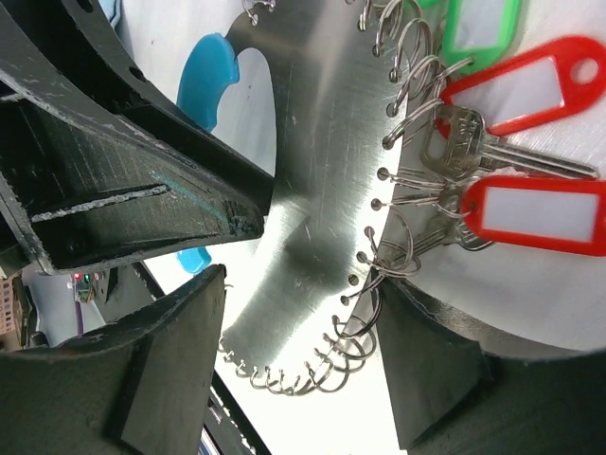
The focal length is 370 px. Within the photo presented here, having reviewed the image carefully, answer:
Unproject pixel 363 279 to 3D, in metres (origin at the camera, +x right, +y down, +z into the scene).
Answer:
(0.023, 0.020, 0.144)

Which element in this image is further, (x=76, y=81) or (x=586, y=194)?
(x=76, y=81)

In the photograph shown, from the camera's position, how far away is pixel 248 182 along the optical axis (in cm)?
14.3

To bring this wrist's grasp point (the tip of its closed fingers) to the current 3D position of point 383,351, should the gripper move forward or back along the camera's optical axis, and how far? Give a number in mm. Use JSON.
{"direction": "back", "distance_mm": 21}

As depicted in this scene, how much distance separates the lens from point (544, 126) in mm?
111

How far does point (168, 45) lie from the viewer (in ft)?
0.808

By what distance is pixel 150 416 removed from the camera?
7.5cm

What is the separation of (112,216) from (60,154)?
1.05 inches

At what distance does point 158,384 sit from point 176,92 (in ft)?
0.712

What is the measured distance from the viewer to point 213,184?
12.3cm

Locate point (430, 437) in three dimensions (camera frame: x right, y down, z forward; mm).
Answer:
(29, 47, 83)

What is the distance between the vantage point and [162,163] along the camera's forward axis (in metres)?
0.121

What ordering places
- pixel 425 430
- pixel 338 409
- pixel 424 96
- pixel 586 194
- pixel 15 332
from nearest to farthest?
pixel 425 430 → pixel 586 194 → pixel 424 96 → pixel 338 409 → pixel 15 332

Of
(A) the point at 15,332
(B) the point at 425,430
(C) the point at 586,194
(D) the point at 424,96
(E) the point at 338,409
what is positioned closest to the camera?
(B) the point at 425,430

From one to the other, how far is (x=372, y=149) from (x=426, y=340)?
73 mm

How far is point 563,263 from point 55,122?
0.552 feet

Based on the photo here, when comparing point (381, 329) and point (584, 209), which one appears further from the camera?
point (381, 329)

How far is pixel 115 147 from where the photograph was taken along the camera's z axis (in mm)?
122

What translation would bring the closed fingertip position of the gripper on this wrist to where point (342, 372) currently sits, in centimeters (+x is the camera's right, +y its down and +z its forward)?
(2.1, 5.4, 3.2)

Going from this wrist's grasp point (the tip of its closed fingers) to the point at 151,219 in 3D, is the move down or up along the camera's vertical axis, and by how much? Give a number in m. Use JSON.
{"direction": "up", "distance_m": 0.020}

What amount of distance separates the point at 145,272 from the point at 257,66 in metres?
0.226

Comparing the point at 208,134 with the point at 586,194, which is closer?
the point at 586,194

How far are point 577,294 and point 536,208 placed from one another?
0.094 ft

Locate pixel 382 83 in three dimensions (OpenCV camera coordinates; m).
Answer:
(0.027, -0.050, 0.128)

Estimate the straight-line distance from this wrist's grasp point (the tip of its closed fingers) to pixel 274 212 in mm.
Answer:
37

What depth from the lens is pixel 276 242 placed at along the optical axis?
0.580 feet

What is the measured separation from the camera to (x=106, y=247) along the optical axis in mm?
140
